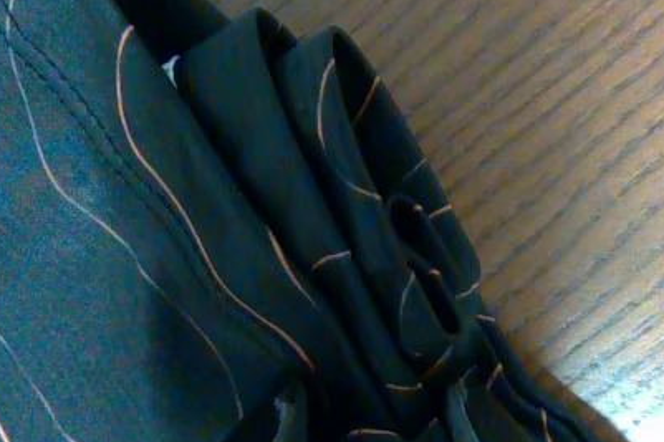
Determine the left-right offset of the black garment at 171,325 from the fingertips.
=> left: 4.0 centimeters
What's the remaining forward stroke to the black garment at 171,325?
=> about 1.6 centimeters
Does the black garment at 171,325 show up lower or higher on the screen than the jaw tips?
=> higher
